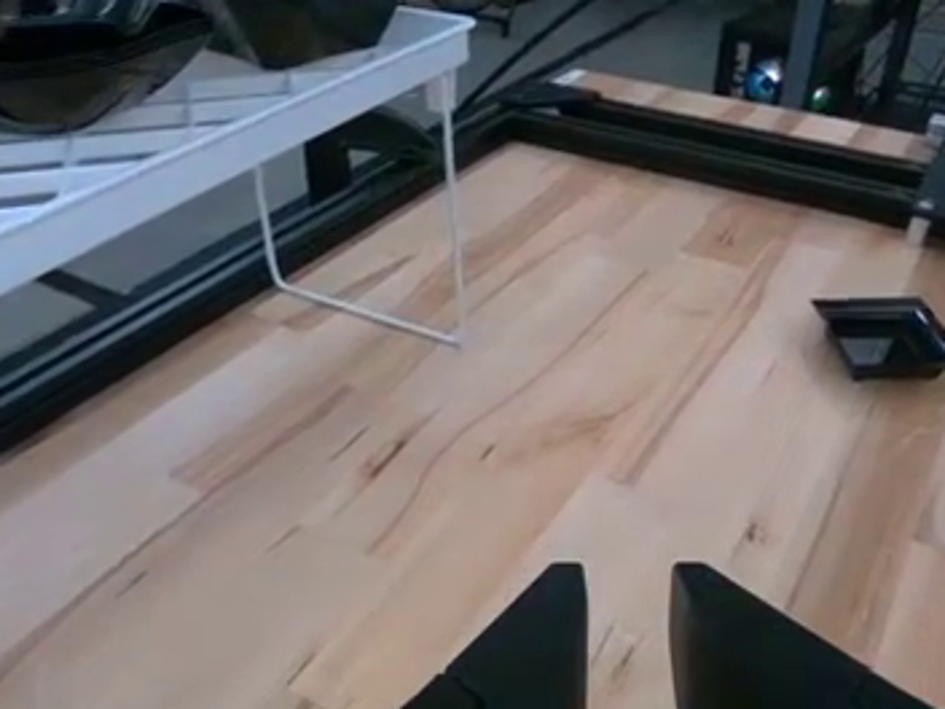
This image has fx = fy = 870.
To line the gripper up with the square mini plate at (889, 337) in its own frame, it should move 16 centimeters right and 4 centimeters down.
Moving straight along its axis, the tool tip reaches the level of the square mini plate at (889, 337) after 34 centimeters.
